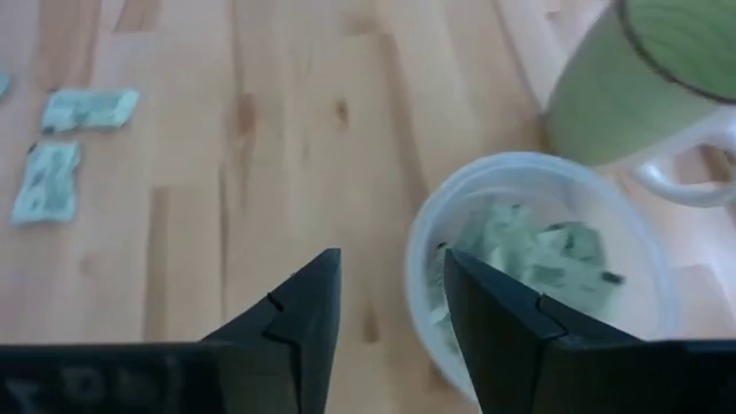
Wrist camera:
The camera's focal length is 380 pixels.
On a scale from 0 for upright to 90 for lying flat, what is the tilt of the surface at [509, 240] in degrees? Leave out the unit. 82
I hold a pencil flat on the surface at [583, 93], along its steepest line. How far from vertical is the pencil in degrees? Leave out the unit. 7
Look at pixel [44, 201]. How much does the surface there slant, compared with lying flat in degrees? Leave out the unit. 3
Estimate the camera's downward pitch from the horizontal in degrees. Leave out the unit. 70
